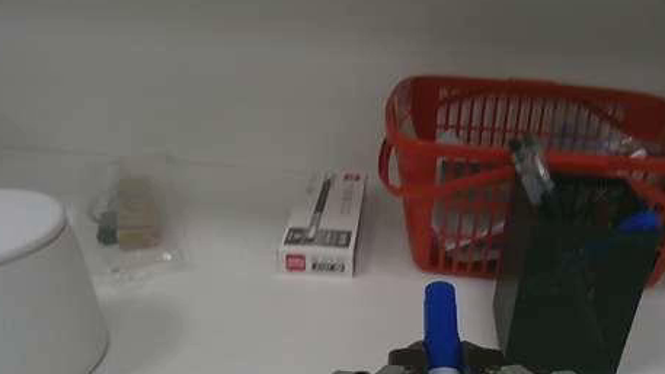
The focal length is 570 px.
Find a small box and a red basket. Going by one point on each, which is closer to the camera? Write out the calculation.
Small box: pixel (320, 236), depth: about 44.2 cm
Red basket: pixel (453, 127), depth: about 53.8 cm
Depths: 44.2 < 53.8
Closer: small box
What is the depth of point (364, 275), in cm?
44.0
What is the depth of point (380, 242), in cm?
48.2
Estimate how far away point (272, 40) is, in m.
0.528
